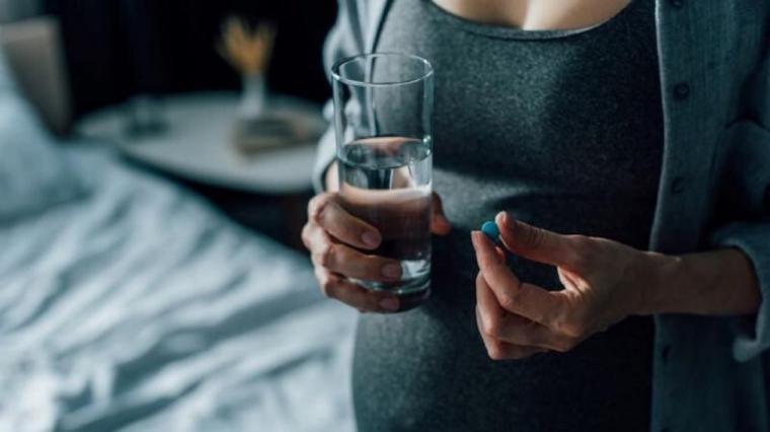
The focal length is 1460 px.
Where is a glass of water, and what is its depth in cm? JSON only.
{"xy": [388, 160], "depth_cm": 84.5}
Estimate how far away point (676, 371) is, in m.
0.888
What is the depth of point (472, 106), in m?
0.874
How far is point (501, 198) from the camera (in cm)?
87.6
